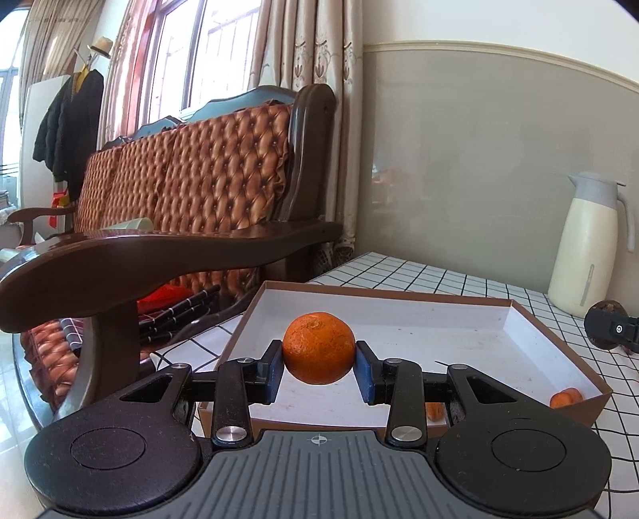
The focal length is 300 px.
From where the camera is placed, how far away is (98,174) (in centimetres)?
116.3

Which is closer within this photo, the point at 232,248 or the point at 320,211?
the point at 232,248

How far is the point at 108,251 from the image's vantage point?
0.244 m

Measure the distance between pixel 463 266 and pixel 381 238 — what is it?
218 millimetres

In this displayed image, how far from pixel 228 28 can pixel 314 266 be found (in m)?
1.267

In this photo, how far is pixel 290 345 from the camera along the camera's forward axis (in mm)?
137

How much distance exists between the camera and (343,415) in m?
0.215

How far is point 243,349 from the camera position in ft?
0.833

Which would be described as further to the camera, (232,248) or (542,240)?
(542,240)

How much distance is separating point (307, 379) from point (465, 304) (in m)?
0.288

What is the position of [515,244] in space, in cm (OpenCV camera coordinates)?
(44.1, -6.9, 56.4)

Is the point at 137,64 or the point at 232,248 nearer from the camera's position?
the point at 232,248

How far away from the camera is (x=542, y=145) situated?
47.6 cm

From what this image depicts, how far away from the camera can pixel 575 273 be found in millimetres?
399

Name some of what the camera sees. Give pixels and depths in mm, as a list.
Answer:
- shallow brown box (559, 347): 238 mm
- orange tangerine (318, 348): 133 mm

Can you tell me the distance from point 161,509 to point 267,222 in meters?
0.586

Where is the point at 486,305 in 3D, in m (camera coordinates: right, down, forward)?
(0.219, 0.039, 0.346)

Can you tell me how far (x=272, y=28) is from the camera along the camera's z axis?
0.632m
